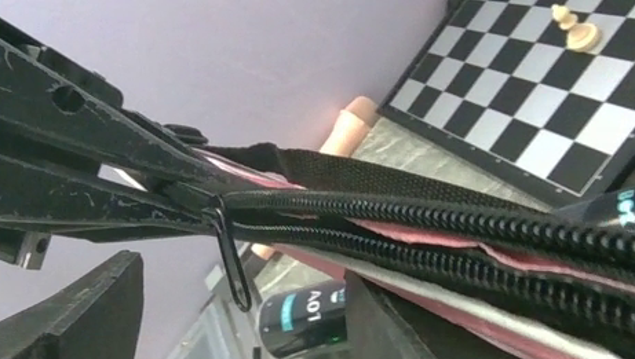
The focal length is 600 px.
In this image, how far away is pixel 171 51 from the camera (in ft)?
2.16

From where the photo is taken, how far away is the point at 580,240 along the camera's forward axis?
3.44 inches

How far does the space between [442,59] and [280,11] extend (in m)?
0.19

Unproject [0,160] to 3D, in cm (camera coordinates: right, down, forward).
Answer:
(-8.7, -0.5, 15.7)

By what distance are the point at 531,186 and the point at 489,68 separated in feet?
0.52

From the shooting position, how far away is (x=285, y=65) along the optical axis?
711 millimetres

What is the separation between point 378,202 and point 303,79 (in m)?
0.62

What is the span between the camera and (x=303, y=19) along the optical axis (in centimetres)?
69.7

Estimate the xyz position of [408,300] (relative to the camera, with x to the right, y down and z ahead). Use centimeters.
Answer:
(1.6, 2.2, 10.9)

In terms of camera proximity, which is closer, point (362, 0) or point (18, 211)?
point (18, 211)

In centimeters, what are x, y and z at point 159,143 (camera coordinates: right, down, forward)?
(-5.0, -1.1, 18.3)

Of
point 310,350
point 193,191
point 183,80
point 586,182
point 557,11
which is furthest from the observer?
point 183,80

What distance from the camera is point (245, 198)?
0.514 ft

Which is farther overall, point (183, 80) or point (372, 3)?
point (372, 3)

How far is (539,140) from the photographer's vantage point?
494mm

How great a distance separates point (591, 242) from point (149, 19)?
24.42 inches

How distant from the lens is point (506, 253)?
9.7 centimetres

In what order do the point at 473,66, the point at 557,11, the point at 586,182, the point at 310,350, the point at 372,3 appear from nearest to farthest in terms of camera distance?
1. the point at 586,182
2. the point at 557,11
3. the point at 310,350
4. the point at 473,66
5. the point at 372,3

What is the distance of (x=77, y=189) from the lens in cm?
17.1

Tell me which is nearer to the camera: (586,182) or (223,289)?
(586,182)

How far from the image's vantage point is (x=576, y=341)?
0.293ft

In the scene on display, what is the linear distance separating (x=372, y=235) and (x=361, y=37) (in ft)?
2.08

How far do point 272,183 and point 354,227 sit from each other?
68mm
